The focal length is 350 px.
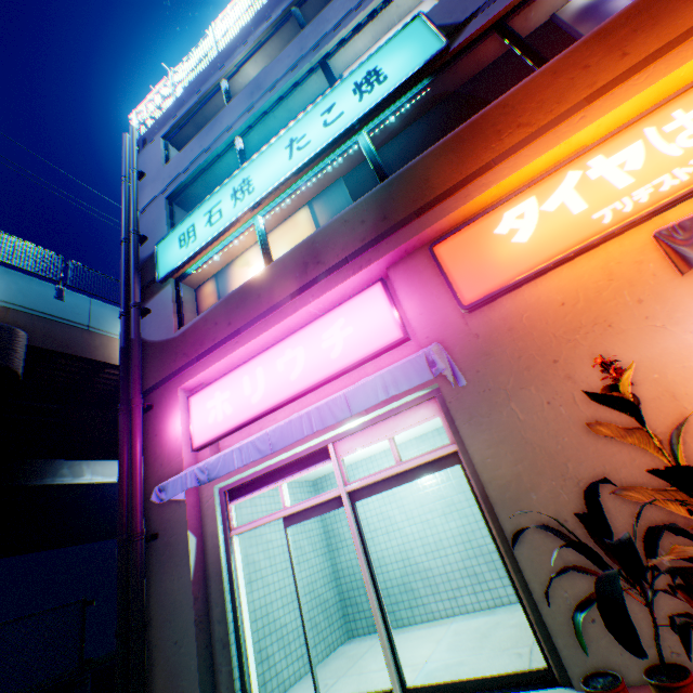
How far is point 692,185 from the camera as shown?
376 cm

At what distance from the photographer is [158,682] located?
535cm

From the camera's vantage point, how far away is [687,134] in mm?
3943

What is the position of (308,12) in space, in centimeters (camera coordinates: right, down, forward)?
(-107, -927, 962)

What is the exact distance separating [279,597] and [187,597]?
1660mm

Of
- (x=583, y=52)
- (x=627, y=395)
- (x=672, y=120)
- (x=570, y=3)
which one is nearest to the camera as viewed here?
(x=627, y=395)

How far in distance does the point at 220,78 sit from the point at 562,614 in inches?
551

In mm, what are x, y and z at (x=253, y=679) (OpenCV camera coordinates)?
(-1363, 4902, 5102)

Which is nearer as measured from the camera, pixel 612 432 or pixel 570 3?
pixel 612 432

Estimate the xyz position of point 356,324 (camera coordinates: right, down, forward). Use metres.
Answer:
(0.16, -0.35, 5.46)

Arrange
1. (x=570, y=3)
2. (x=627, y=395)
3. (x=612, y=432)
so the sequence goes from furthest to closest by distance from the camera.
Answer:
(x=570, y=3)
(x=612, y=432)
(x=627, y=395)

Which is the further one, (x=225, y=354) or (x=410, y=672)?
(x=225, y=354)

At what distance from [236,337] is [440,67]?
6105 millimetres

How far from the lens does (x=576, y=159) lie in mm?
4484

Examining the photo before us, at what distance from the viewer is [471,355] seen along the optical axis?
4.64 metres

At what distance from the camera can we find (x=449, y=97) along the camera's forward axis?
654cm

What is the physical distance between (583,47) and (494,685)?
8.01 metres

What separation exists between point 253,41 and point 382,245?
8.83 metres

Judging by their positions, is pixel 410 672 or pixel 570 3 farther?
pixel 570 3

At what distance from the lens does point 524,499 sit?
390 cm

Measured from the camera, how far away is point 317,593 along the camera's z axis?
7.16 meters

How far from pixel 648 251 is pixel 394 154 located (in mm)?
4677

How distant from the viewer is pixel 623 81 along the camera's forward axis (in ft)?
14.3
